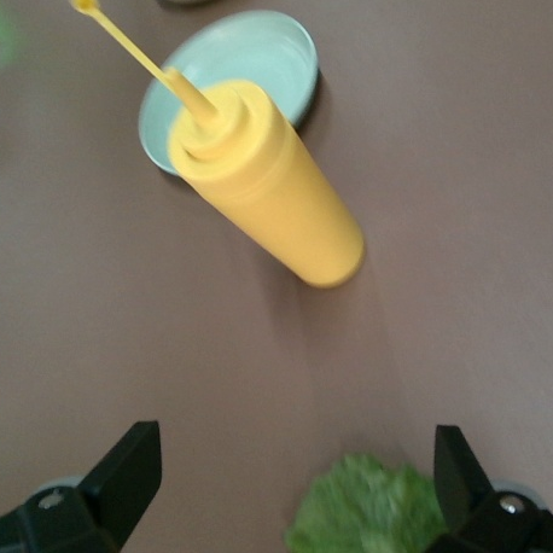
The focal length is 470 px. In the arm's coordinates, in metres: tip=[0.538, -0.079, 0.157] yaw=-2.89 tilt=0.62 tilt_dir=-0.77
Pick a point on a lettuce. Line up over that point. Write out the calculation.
Lettuce: at (362, 507)
Spot straight below the gripper: (401, 446)
Error right in the image ≈ -0.023 m
Error up in the image ≈ -0.036 m
Image right, in the arm's axes = (cos(yaw), sin(yaw)) = (cos(-2.89), sin(-2.89)) = (-0.969, -0.249)
Image up, in the arm's axes = (-sin(yaw), cos(yaw)) = (0.249, -0.969)
Move = error right · image right + error up · image up = -0.023 · (-0.969, -0.249) + (-0.036) · (0.249, -0.969) = (0.013, 0.041) m
Target = tip + move = (0.538, -0.079) + (0.013, 0.041) = (0.551, -0.038) m
Length of the move = √(0.013² + 0.041²) = 0.043 m
Lined up before moving (within 0.02 m)? 0.043 ≥ 0.02, so no
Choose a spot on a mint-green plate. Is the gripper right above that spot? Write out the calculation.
Mint-green plate: at (261, 46)
Spot straight below the gripper: (401, 446)
Error right in the image ≈ -0.119 m
Error up in the image ≈ 0.393 m
Image right, in the arm's axes = (cos(yaw), sin(yaw)) = (cos(-2.89), sin(-2.89)) = (-0.969, -0.249)
Image up, in the arm's axes = (-sin(yaw), cos(yaw)) = (0.249, -0.969)
Move = error right · image right + error up · image up = -0.119 · (-0.969, -0.249) + 0.393 · (0.249, -0.969) = (0.213, -0.351) m
Target = tip + move = (0.538, -0.079) + (0.213, -0.351) = (0.751, -0.430) m
Length of the move = √(0.213² + (-0.351)²) = 0.411 m
Lined up (within 0.02 m)? 0.411 ≥ 0.02, so no
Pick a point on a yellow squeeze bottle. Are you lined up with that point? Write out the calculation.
Yellow squeeze bottle: at (234, 147)
Spot straight below the gripper: (401, 446)
Error right in the image ≈ -0.035 m
Error up in the image ≈ 0.129 m
Image right, in the arm's axes = (cos(yaw), sin(yaw)) = (cos(-2.89), sin(-2.89)) = (-0.969, -0.249)
Image up, in the arm's axes = (-sin(yaw), cos(yaw)) = (0.249, -0.969)
Move = error right · image right + error up · image up = -0.035 · (-0.969, -0.249) + 0.129 · (0.249, -0.969) = (0.066, -0.116) m
Target = tip + move = (0.538, -0.079) + (0.066, -0.116) = (0.604, -0.195) m
Length of the move = √(0.066² + (-0.116)²) = 0.133 m
Lined up (within 0.02 m)? 0.133 ≥ 0.02, so no
